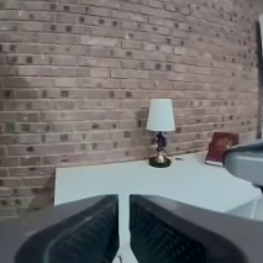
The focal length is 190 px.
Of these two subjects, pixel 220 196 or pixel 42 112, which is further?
pixel 42 112

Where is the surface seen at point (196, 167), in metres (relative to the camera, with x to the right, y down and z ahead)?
(0.369, 0.208, 1.039)

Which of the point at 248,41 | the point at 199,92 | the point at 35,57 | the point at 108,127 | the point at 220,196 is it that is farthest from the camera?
the point at 248,41

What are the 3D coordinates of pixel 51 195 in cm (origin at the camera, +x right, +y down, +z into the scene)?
(-44.4, 37.2, 98.9)

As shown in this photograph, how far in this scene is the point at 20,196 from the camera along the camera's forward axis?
0.923m

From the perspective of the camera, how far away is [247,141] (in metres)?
1.575

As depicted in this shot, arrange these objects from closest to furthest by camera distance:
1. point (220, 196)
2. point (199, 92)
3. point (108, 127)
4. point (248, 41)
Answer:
1. point (220, 196)
2. point (108, 127)
3. point (199, 92)
4. point (248, 41)

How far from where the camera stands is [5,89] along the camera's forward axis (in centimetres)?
80.1

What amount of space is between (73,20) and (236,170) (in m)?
1.020

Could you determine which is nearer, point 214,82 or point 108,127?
point 108,127

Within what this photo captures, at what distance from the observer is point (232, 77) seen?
1.378 meters

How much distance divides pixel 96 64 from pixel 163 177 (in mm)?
687

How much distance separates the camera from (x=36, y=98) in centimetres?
87.0

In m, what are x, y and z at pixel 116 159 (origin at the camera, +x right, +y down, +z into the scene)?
(-0.086, 0.169, 1.102)

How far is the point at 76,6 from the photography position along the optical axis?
849 mm

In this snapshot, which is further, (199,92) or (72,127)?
(199,92)

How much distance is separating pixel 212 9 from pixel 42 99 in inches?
54.95

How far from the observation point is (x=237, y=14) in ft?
4.334

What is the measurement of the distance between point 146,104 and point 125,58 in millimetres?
301

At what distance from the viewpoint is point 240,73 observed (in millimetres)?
1411

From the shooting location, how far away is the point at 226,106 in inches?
54.82

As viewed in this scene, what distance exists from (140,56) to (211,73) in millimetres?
596

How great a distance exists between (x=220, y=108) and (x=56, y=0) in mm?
1342
